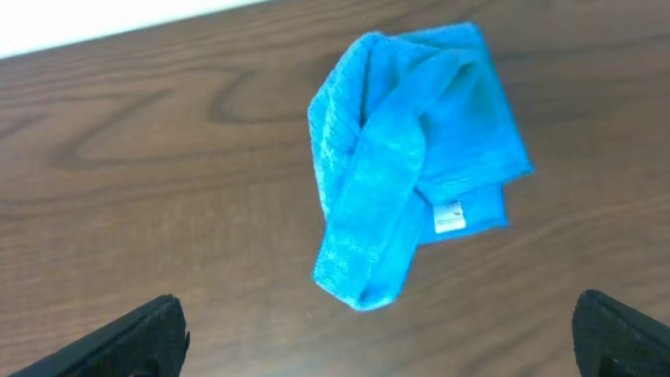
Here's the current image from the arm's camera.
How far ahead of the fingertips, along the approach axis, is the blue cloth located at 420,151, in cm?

17.7 cm

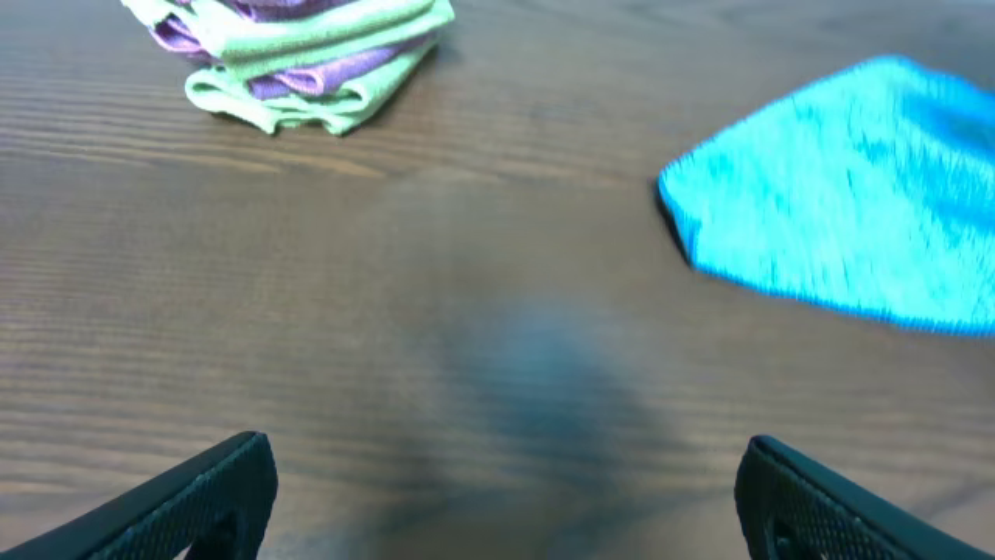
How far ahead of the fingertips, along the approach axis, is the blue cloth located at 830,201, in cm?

24.2 cm

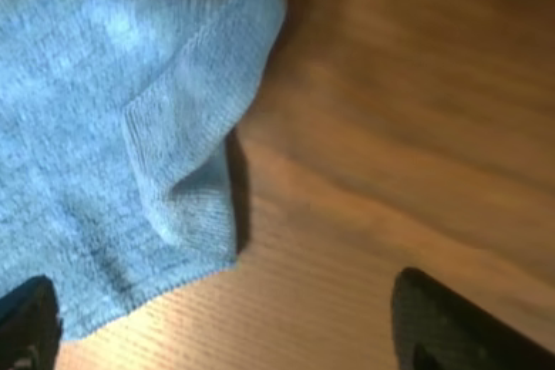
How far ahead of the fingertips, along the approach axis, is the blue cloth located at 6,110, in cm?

11.8 cm

